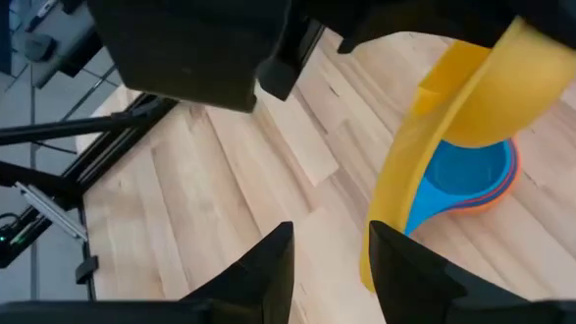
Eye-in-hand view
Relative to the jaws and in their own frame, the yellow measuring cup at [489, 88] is 54 mm right, 46 mm up and 18 mm forward.
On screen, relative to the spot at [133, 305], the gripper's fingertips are higher.
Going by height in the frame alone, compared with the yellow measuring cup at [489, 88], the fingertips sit lower.
